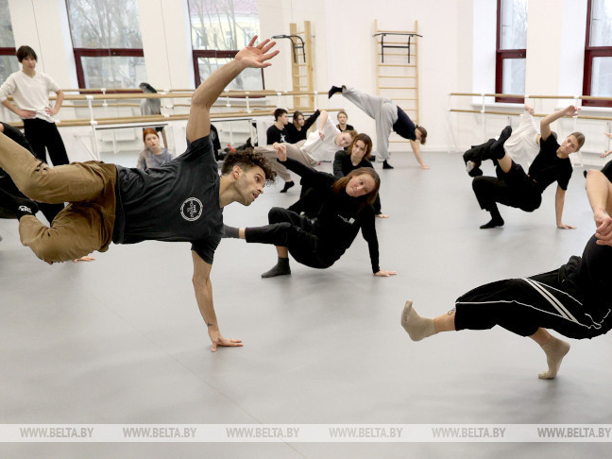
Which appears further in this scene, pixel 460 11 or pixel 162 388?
pixel 460 11

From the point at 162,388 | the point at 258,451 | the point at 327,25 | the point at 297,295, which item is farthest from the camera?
the point at 327,25

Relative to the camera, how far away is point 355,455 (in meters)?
1.92

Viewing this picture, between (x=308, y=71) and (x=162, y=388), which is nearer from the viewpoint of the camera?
(x=162, y=388)

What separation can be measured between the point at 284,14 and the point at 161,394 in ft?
28.6

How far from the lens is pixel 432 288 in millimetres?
3486

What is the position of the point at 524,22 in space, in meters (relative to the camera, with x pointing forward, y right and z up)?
(9.44, 3.81, 3.61)

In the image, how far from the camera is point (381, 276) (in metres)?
3.78

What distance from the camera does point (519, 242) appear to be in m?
4.49

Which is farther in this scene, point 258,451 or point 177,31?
point 177,31

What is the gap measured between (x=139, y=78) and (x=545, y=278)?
7366mm

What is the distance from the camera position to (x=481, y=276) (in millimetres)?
3689

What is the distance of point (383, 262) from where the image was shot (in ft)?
13.4

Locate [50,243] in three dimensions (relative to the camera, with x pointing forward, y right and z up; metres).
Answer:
(2.24, -1.04, -0.06)

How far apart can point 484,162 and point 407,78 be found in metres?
2.49

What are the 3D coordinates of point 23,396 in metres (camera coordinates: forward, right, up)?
(2.39, -1.23, -0.73)

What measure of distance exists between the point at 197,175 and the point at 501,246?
9.45 feet

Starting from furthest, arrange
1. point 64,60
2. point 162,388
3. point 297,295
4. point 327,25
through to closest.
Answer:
point 327,25
point 64,60
point 297,295
point 162,388

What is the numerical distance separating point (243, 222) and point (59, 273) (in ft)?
6.02

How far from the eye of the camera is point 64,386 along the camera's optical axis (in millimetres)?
2463

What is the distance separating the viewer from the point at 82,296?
3592mm

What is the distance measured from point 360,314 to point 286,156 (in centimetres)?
111

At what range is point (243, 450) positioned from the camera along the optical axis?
1980 mm
